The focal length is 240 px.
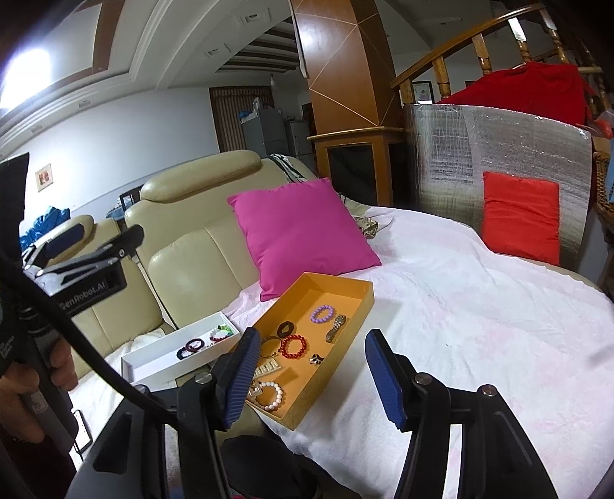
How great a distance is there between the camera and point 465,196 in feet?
3.159

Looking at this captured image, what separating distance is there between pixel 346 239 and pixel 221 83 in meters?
4.837

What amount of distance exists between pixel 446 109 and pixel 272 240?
1.003 m

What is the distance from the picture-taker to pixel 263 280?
2.212 ft

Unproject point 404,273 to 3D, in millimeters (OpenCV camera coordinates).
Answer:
(281, 10, 669)

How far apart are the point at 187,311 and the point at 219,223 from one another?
0.314 metres

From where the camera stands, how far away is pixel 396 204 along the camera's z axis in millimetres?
1122

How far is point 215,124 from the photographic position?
3.630m

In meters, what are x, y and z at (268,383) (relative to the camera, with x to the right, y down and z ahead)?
(-0.085, 0.224, 0.423)

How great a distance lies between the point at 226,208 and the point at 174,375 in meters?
0.600

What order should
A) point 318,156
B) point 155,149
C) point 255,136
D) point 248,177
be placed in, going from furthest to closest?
point 255,136, point 155,149, point 318,156, point 248,177

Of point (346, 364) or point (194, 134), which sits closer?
point (346, 364)

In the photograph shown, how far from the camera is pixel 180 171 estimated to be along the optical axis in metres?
0.707

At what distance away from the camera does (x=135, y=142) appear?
2.623m

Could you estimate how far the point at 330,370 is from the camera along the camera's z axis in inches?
16.05

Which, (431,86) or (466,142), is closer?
(466,142)

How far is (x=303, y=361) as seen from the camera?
0.460 meters

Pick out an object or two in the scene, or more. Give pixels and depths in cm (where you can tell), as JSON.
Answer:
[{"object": "green-red bead bracelet", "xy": [221, 332]}, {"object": "white bedspread", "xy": [480, 307], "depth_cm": 46.6}, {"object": "cream leather sofa", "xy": [184, 261], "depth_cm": 66.5}, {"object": "shallow orange cardboard tray", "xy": [365, 298], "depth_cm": 50.6}]
